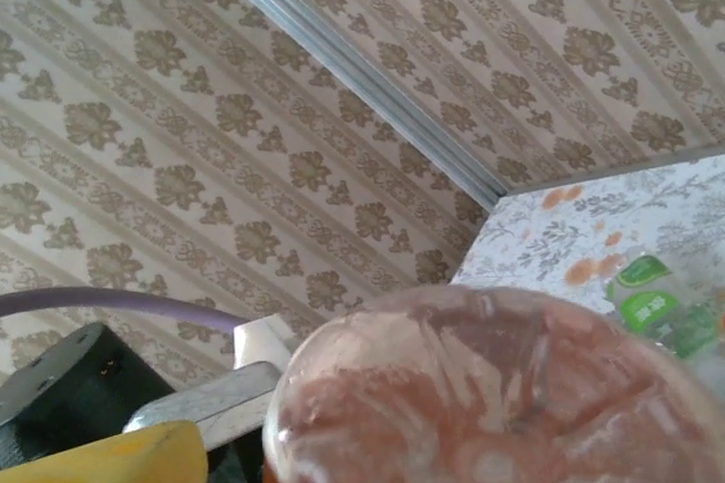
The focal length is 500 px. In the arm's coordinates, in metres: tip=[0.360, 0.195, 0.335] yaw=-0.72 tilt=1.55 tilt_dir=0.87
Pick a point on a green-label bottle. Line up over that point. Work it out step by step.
Green-label bottle: pixel (652, 308)
Where the gripper would land: below the image
Error right in the image ~ 0.027 m
Error up in the image ~ 0.272 m
Image right, in the arm's axes = (cos(yaw), sin(yaw)) = (cos(-0.72), sin(-0.72)) = (0.752, -0.659)
Image up, in the arm's axes = (-sin(yaw), cos(yaw)) = (0.659, 0.752)
Move = error right * image right + error up * image up = 0.027 * (0.752, -0.659) + 0.272 * (0.659, 0.752) = (0.200, 0.187) m
New position = tip + move = (0.360, 0.195) + (0.200, 0.187) = (0.560, 0.382) m
Length of the move = sqrt(0.200**2 + 0.187**2) = 0.274 m
Lined up to begin with (within 0.02 m)? 0.274 >= 0.02, so no
